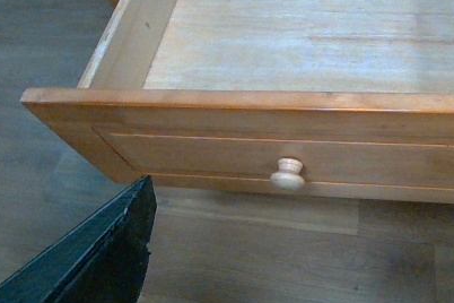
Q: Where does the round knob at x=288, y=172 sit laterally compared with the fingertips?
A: 1.3 cm left
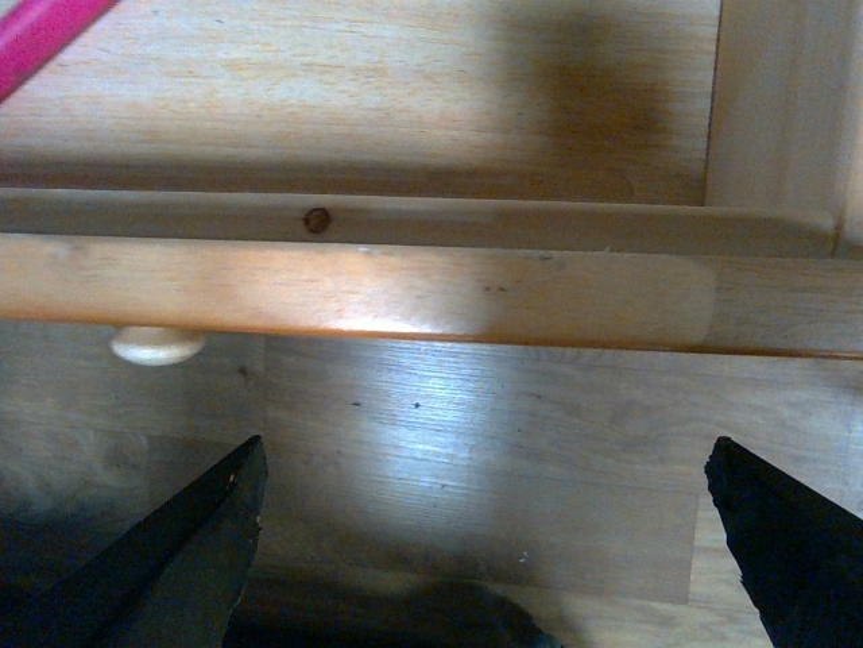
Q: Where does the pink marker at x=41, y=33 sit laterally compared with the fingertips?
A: 14.0 cm left
